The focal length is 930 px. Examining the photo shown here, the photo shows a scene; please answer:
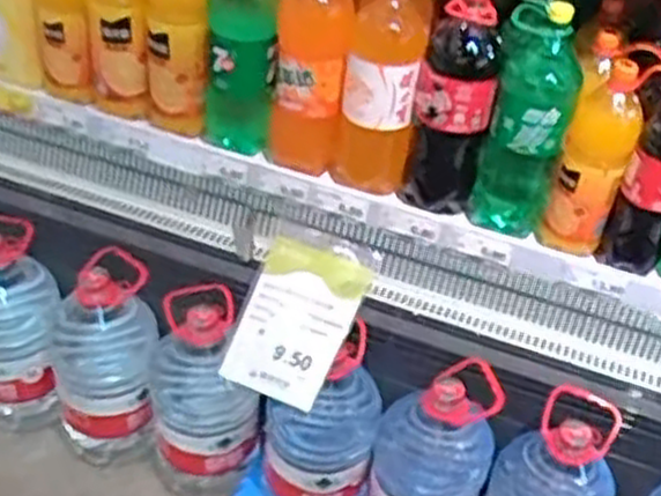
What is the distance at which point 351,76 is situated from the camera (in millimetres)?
1195

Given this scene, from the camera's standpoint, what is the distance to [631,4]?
128.9cm

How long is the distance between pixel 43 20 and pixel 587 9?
29.54 inches

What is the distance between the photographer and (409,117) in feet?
4.007

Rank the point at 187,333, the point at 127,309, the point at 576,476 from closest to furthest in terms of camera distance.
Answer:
the point at 576,476 → the point at 187,333 → the point at 127,309

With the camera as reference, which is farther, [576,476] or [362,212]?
[362,212]

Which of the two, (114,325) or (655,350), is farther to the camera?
(114,325)

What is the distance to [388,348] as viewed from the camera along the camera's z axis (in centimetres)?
122.5

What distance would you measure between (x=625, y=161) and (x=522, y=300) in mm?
221

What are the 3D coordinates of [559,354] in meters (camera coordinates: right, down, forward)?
(0.306, 0.142, 1.223)

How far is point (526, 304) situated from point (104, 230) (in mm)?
614

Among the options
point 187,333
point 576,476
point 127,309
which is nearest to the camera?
point 576,476

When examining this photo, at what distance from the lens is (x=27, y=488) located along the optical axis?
4.486ft

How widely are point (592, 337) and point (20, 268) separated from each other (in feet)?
2.717

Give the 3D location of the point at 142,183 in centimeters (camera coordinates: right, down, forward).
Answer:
(-26.4, -9.0, 132.8)

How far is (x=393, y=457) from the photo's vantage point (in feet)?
3.966

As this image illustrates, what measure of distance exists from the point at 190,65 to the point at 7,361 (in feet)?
1.637

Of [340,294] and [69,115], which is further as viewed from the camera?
[69,115]

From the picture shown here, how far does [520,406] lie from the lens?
46.41 inches

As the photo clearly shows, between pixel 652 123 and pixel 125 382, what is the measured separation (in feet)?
2.605

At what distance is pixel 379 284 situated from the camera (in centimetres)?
122.8

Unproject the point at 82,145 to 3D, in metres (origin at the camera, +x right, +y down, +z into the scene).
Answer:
(-0.360, -0.148, 1.375)

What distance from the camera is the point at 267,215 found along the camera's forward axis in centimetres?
128.7
